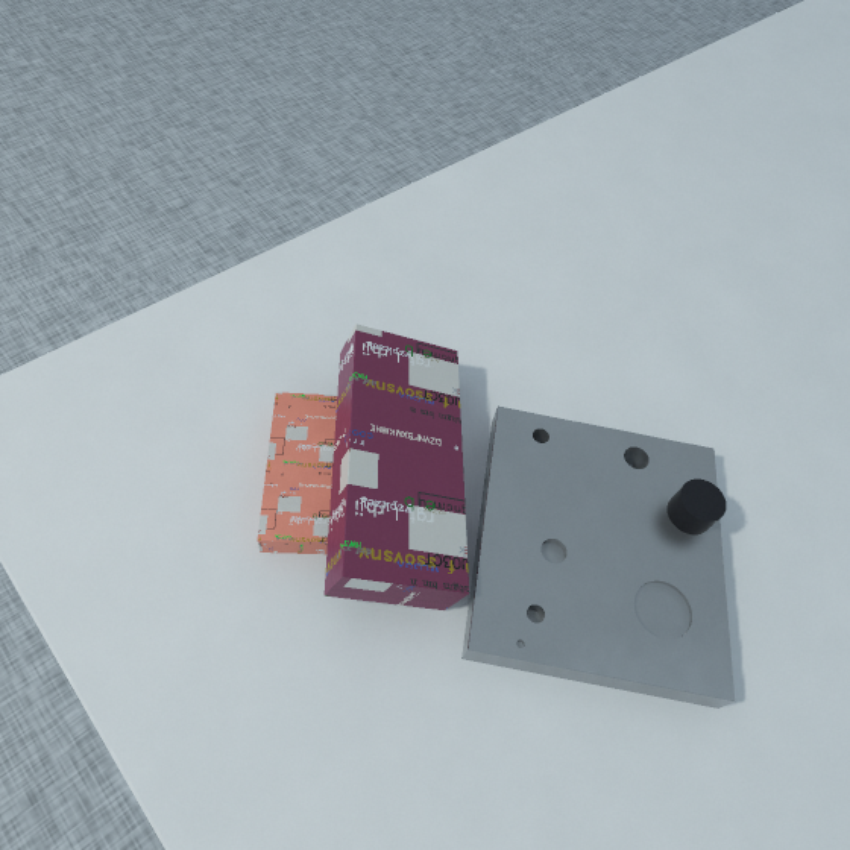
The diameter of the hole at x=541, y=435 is 12 millimetres.
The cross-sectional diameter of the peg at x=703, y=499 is 29 millimetres.
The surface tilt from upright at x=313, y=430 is 90 degrees.
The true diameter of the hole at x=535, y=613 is 11 millimetres.
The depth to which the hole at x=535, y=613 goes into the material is 10 millimetres.
